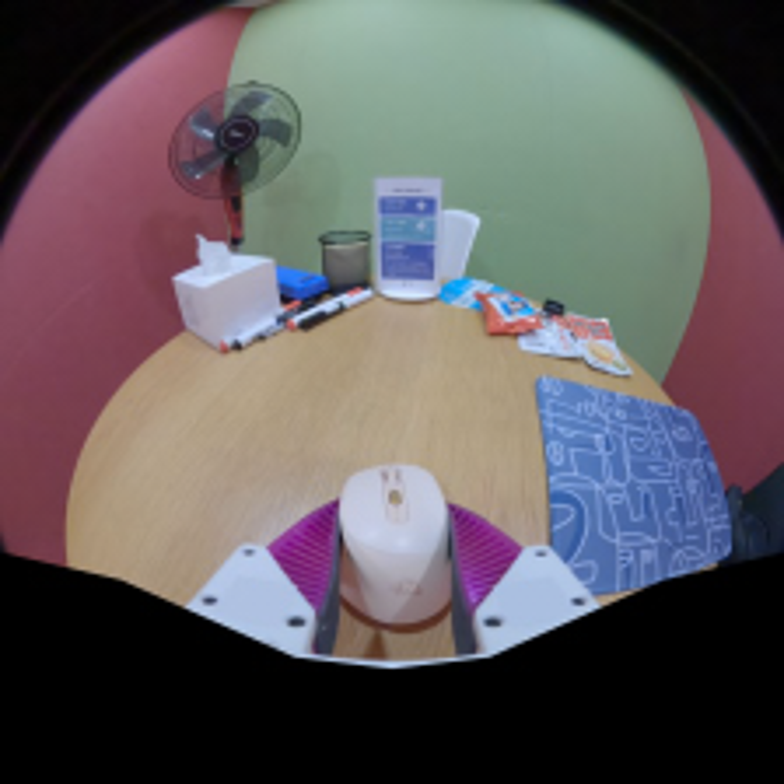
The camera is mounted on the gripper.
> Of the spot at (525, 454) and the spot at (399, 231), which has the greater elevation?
the spot at (399, 231)
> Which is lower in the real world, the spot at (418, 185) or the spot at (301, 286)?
the spot at (301, 286)
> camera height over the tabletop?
198 mm
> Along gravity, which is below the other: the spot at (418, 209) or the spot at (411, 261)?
the spot at (411, 261)
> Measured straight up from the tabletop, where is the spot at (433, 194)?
174 mm
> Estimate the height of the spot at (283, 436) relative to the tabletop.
0 mm
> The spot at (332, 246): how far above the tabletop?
85 mm
